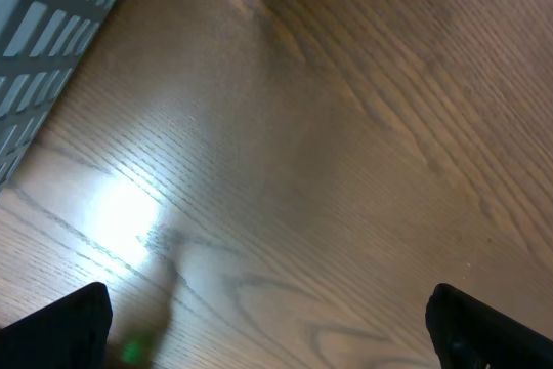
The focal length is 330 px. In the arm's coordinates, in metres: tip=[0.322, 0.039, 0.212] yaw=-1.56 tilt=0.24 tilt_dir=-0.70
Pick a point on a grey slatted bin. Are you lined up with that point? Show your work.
Grey slatted bin: pixel (13, 42)
Spot straight below the gripper: (228, 155)
Gap right in the image ≈ -0.102 m
Gap up in the image ≈ 0.079 m
Image right, in the arm's axes = (cos(yaw), sin(yaw)) = (cos(-1.56), sin(-1.56)) = (0.011, -1.000)
Image up, in the arm's axes = (-sin(yaw), cos(yaw)) = (1.000, 0.011)
Move = gap right * image right + gap up * image up = -0.102 * (0.011, -1.000) + 0.079 * (1.000, 0.011) = (0.078, 0.103) m
Target = tip + move = (0.322, 0.039) + (0.078, 0.103) = (0.400, 0.142) m
Distance to move = sqrt(0.078^2 + 0.103^2) = 0.129 m
Lined up (within 0.02 m)? 0.129 >= 0.02, so no
